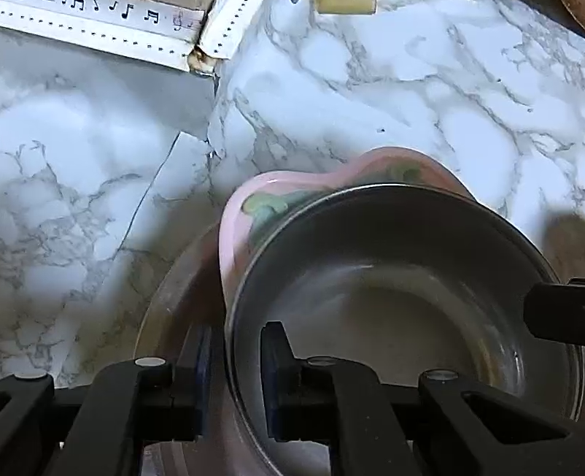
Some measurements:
Prompt: Is pixel (446,361) more distant from the camera than 26 centimeters?
(A) No
(B) Yes
Response: (A) No

Prompt: Guess how far the steel bowl near (396,296) is from the lens.
(A) 18.3 centimeters
(B) 38.9 centimeters
Response: (A) 18.3 centimeters

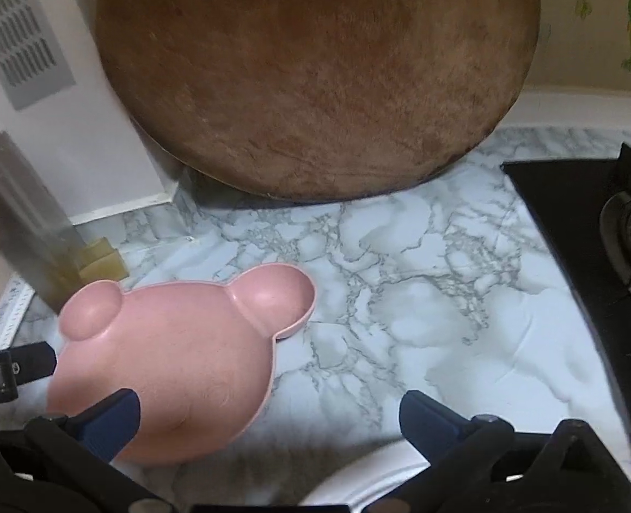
Prompt: Is the marble-patterned worktop near (416,309) more distant from the camera than 63 centimeters?
(A) No
(B) Yes
Response: (A) No

Prompt: Guess how far the black gas hob near (607,266) is from the lens.
(A) 29.8 centimeters
(B) 16.7 centimeters
(C) 9.3 centimeters
Response: (A) 29.8 centimeters

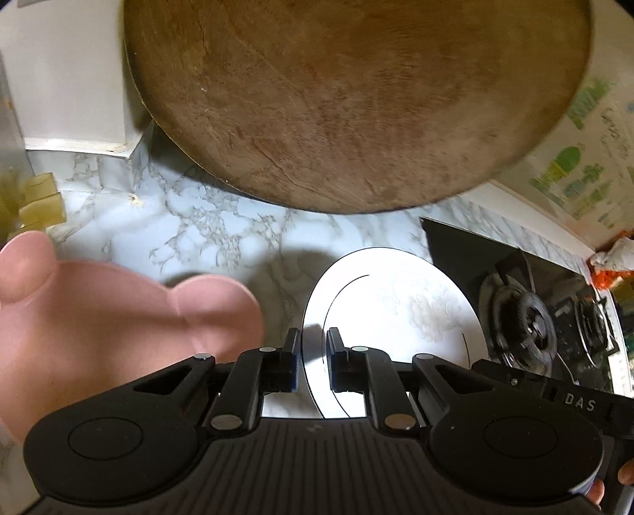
Prompt: Is the marble-patterned counter near (206,226) more distant from the camera than 60 centimeters?
(A) Yes
(B) No
Response: (B) No

Prompt: Guess how far pixel (426,241) is from the lens.
(A) 17.1 centimeters
(B) 37.6 centimeters
Response: (B) 37.6 centimeters

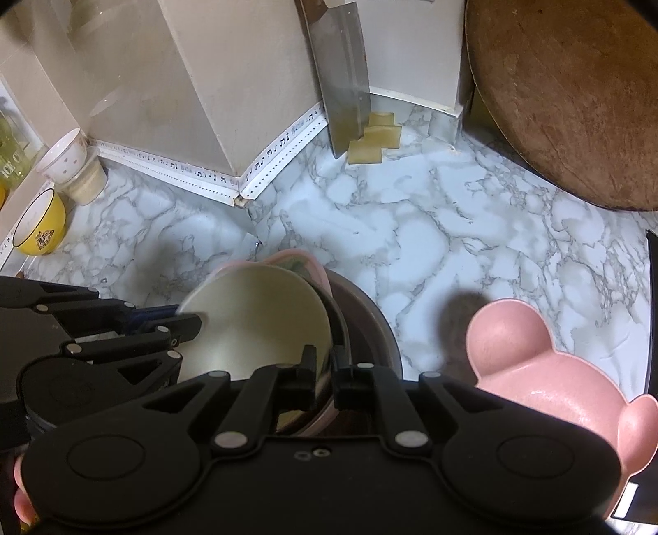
Prompt: Is pixel (520,367) more distant from the camera than 40 centimeters?
(A) Yes
(B) No
Response: (B) No

Prompt: Guess how far the pink bear-shaped dish near (547,370) is from the lens.
(A) 167.6 centimeters
(B) 38.0 centimeters
(C) 18.1 centimeters
(D) 79.8 centimeters
Response: (C) 18.1 centimeters

